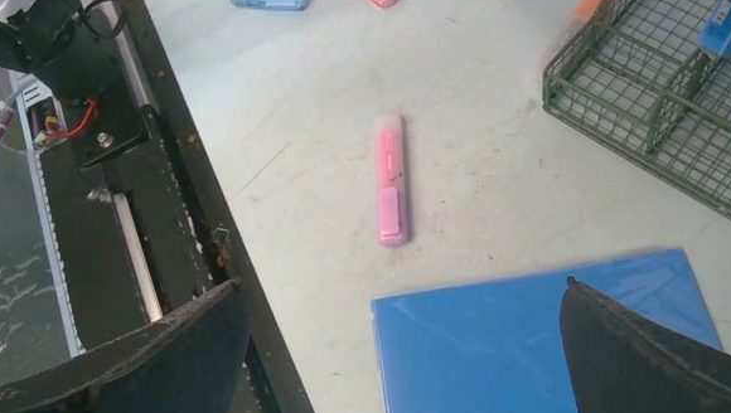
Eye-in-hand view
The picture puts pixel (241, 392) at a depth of 15.8 in.
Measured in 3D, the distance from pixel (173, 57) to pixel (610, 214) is 17.8 in.
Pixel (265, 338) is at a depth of 16.7 in.
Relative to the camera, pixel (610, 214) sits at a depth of 15.6 in.
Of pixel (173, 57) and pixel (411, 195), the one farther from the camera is pixel (173, 57).
